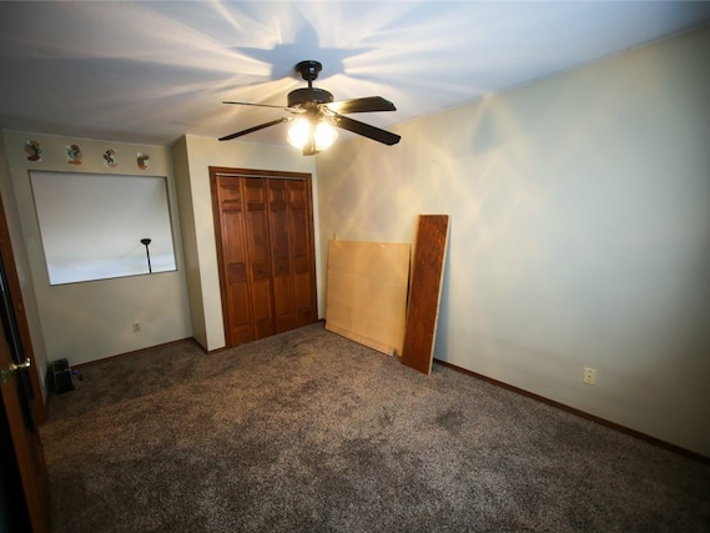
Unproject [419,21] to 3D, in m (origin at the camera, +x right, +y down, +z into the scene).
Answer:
(0.31, -1.17, 1.47)

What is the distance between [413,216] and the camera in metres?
3.12

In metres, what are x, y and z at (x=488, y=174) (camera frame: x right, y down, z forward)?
(1.08, -0.75, 2.54)

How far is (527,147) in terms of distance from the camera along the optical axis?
2314 millimetres

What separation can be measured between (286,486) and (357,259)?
94.9 inches

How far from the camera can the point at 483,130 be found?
8.29 ft

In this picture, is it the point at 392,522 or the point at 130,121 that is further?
the point at 130,121

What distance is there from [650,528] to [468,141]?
8.48 feet

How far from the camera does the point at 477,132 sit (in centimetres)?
257

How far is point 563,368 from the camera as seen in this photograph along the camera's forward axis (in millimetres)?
2318

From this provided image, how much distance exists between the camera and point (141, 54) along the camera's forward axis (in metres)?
1.59

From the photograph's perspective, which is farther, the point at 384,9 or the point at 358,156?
the point at 358,156

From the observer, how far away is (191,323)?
12.5 ft

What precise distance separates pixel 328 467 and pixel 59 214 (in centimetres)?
350

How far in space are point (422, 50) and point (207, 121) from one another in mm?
1966

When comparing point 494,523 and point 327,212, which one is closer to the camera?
point 494,523

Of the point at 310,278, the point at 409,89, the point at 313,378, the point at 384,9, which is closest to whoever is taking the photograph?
the point at 384,9

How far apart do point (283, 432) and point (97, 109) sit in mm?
2774

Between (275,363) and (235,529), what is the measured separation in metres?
1.71

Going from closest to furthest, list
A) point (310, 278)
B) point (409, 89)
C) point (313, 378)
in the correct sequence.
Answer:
point (409, 89), point (313, 378), point (310, 278)

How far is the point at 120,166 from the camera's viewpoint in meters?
3.18

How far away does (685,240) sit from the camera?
5.91ft

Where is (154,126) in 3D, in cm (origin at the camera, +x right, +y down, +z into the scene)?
(-184, -128, 274)
